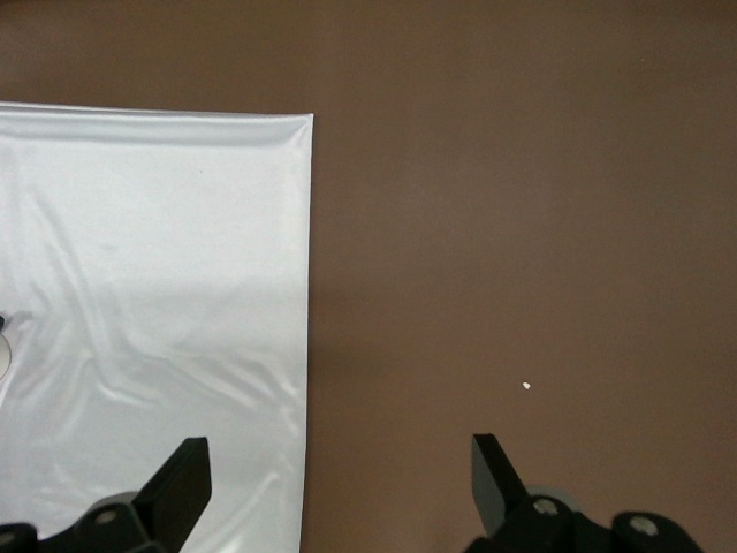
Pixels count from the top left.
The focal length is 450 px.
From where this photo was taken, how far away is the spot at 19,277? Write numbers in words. Sixty centimetres
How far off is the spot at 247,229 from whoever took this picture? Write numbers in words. Sixty centimetres
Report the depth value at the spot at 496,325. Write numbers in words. Sixty centimetres
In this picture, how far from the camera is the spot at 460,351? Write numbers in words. Sixty-one centimetres
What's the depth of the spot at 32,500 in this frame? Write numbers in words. Sixty-three centimetres
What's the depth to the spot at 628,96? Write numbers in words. Fifty-eight centimetres
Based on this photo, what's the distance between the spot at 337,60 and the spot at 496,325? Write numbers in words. Forty-one centimetres
